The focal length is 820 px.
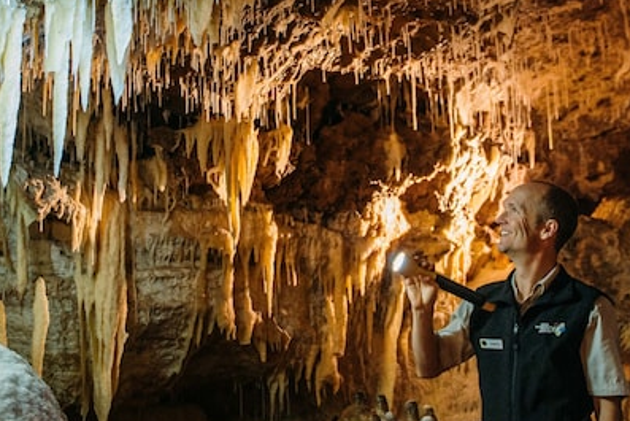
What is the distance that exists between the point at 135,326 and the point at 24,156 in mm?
2302

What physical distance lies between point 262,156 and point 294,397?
4020 mm

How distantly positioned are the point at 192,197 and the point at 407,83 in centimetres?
264

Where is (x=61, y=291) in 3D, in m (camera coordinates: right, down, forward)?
(-2.74, 0.87, 8.75)

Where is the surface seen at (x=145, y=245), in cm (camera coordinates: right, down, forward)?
(-184, 38, 881)

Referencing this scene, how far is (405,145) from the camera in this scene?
28.7ft

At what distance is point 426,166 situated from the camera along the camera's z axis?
8.94 metres

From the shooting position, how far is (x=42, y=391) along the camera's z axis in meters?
3.91

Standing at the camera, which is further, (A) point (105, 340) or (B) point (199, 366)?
(B) point (199, 366)

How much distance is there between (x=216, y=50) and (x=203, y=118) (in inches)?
52.0

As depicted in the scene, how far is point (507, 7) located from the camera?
653 centimetres

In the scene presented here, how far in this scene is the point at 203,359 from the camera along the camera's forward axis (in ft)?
33.5

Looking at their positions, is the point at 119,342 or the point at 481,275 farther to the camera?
the point at 481,275

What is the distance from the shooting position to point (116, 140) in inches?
311

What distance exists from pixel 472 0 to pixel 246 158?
2.75m

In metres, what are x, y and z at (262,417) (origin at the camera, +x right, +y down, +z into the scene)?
(-0.73, 2.81, 11.26)

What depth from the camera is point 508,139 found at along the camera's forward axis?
29.5 feet

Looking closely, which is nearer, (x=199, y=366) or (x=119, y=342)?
(x=119, y=342)

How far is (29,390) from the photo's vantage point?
3.80m

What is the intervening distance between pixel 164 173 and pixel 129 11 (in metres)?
2.96

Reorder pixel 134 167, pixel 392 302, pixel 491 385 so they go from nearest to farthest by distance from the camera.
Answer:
1. pixel 491 385
2. pixel 134 167
3. pixel 392 302

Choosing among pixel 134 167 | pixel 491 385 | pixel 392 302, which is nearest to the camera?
pixel 491 385

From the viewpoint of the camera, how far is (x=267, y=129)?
8.18 m
